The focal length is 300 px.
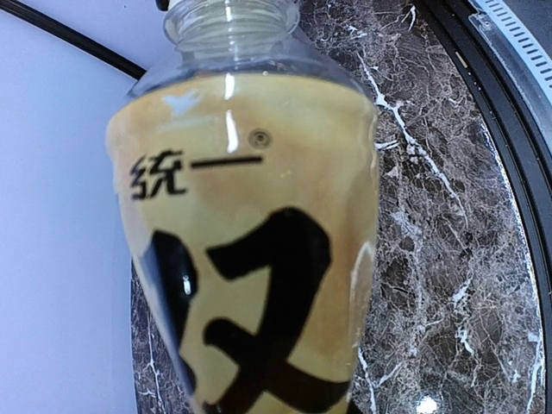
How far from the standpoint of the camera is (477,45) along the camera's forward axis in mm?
275

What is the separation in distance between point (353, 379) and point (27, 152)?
74.3cm

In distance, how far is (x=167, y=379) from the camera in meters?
0.46

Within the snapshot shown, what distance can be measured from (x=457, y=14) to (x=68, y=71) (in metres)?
0.88

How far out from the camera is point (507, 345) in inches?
7.77

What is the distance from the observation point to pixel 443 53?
30.5 centimetres

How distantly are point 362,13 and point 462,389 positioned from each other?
53.8 centimetres

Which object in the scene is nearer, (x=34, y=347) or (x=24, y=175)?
(x=34, y=347)

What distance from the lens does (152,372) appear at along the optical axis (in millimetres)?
494

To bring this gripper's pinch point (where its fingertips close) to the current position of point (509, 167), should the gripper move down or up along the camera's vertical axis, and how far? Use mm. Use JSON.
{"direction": "up", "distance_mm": 96}

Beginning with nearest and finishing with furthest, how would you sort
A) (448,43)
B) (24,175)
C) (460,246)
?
(460,246), (448,43), (24,175)

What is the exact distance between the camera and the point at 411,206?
0.976ft

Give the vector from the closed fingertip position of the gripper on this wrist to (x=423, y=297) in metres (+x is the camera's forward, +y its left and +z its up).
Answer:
(0.174, -0.155, -0.037)

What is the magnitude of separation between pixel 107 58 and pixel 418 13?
82.8cm

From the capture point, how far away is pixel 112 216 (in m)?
0.65

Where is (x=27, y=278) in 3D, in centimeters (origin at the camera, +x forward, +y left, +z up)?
(44.5, 48.5, -14.1)

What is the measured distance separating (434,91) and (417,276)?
0.22 m

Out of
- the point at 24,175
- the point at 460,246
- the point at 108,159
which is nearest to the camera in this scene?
the point at 460,246

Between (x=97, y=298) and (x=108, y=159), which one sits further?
(x=108, y=159)

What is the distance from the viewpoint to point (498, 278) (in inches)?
8.75

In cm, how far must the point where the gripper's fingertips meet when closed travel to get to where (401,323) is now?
23.5

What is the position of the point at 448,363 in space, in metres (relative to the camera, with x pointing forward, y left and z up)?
(0.229, -0.179, -0.155)

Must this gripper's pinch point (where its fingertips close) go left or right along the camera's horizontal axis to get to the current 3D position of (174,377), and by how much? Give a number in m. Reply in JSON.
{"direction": "left", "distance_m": 0.171}

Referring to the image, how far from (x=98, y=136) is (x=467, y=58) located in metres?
0.80

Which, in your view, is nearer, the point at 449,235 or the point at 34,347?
the point at 449,235

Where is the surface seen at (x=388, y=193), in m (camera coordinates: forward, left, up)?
(0.318, -0.136, 0.016)

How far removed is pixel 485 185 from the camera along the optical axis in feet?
0.82
